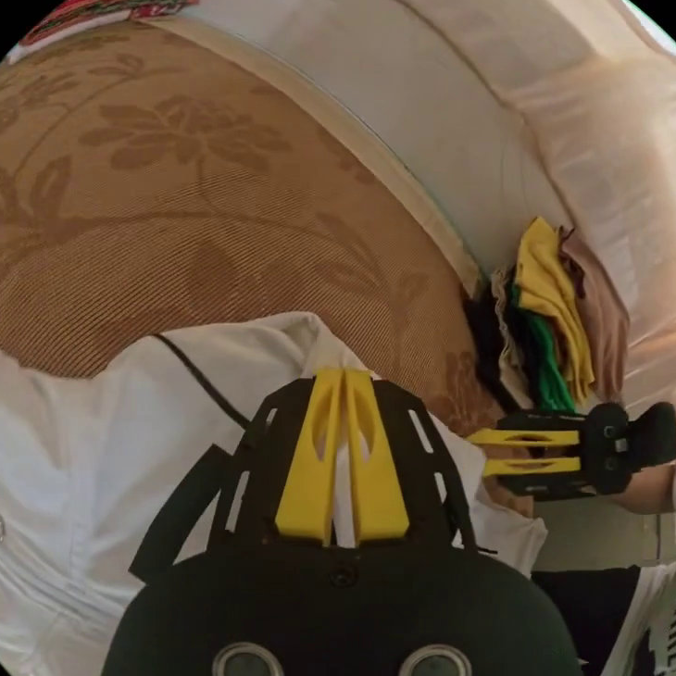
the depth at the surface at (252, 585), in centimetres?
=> Around 3.7 cm.
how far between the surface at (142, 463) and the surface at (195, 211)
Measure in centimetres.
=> 18.2 cm or so.
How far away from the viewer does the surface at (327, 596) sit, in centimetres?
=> Approximately 3.6 cm.
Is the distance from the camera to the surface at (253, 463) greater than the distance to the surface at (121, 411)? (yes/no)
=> No
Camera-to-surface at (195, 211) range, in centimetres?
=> It's 18.2 cm away.
